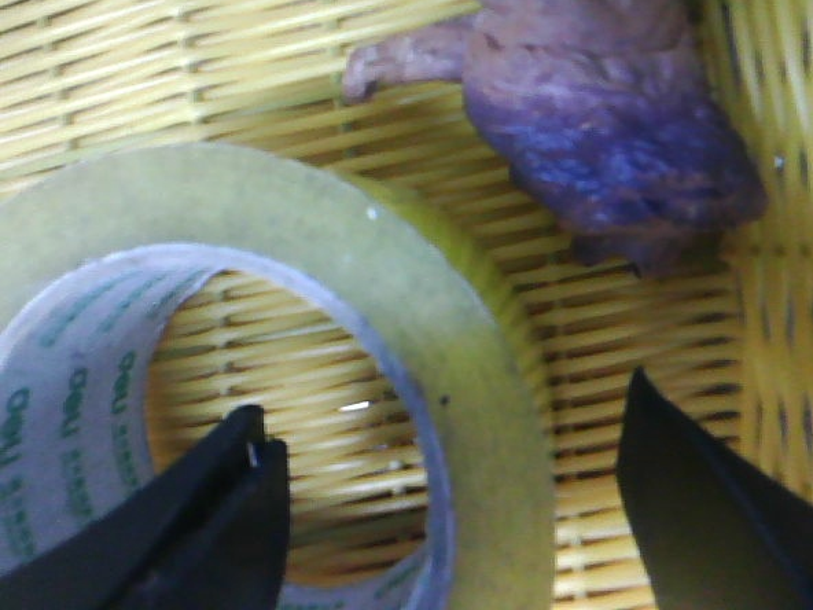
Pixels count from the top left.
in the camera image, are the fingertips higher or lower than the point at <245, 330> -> lower
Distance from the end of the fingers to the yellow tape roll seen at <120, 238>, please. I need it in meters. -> 0.063
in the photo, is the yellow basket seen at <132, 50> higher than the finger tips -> yes
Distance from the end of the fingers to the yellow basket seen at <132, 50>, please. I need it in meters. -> 0.111
